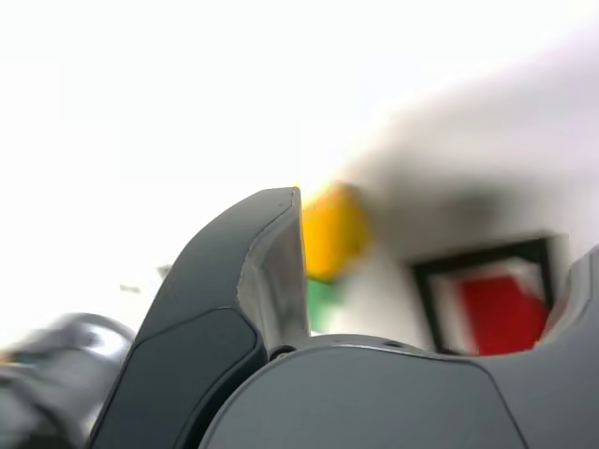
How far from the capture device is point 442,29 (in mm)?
198

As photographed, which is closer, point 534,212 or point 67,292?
point 534,212

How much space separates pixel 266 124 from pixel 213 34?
0.205 feet

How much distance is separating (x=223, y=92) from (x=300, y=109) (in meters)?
0.052

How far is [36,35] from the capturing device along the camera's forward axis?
245 mm

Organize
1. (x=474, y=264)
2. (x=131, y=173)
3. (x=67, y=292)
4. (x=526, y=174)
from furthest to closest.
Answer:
(x=67, y=292), (x=131, y=173), (x=474, y=264), (x=526, y=174)

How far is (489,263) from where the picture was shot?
0.248 m

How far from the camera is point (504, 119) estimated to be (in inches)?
8.28

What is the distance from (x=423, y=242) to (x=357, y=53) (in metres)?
0.130

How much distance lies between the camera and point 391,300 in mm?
275

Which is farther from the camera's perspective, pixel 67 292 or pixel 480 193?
pixel 67 292

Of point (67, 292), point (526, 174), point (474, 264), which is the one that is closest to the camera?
point (526, 174)

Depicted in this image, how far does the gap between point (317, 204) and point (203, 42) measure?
0.413ft

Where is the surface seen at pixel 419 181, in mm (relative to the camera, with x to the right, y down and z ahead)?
(79, -28, 235)

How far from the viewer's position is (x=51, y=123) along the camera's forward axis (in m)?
0.271

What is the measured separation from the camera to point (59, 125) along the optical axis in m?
0.270

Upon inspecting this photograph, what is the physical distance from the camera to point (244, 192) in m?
0.262

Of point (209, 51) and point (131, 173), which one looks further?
point (131, 173)

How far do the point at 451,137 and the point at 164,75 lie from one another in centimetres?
18.8

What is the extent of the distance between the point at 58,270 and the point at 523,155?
1.250 feet

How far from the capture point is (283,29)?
0.702 feet

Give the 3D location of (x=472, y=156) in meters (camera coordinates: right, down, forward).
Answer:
(0.107, -0.042, 0.222)

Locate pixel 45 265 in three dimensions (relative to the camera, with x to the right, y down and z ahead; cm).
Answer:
(-23.1, 3.7, 33.2)
